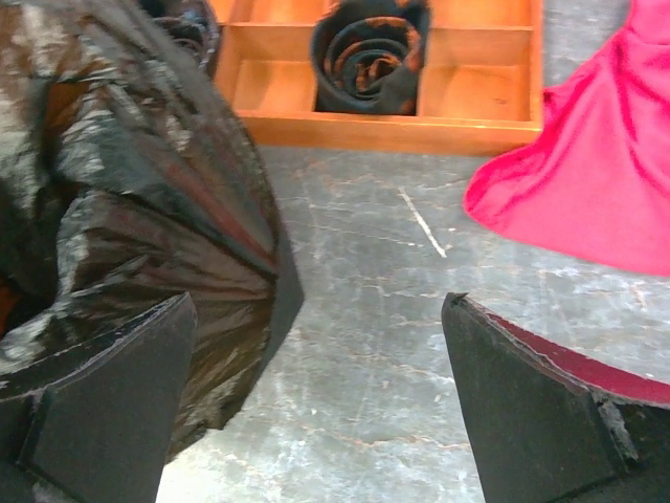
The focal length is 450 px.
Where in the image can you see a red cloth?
(655, 157)

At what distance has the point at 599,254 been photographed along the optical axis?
348mm

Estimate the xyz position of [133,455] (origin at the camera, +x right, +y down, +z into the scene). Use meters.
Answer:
(-0.045, 0.046, 0.100)

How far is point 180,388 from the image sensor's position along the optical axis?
13.3cm

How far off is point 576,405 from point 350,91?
33.2cm

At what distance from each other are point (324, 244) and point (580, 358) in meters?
0.288

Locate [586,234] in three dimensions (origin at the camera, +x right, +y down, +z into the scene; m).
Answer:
(0.192, -0.013, 0.350)

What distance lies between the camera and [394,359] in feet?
1.131

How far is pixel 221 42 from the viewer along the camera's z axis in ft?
1.197

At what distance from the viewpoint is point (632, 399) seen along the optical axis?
0.064 metres

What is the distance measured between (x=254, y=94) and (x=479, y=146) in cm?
20.4

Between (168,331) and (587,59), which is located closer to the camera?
(168,331)

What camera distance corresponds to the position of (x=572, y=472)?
0.242 feet

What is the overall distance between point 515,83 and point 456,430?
0.288 meters

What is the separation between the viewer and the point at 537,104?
0.338m

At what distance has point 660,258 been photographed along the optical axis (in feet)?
1.115

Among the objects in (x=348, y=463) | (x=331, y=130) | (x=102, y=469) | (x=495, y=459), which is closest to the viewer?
(x=102, y=469)

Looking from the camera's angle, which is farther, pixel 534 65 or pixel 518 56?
pixel 518 56
